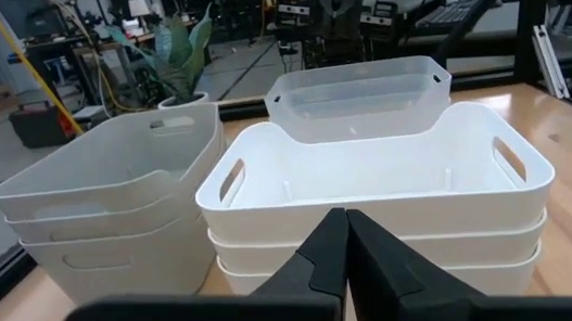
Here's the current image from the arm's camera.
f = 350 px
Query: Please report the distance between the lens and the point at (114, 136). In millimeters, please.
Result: 420 mm
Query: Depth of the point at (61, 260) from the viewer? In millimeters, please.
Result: 287 mm
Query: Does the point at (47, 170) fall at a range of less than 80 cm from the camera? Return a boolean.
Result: True
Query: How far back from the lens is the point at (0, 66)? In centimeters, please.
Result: 442.8 cm
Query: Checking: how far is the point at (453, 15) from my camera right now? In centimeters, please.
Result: 96.1 cm
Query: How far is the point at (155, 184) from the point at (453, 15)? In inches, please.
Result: 39.2 in
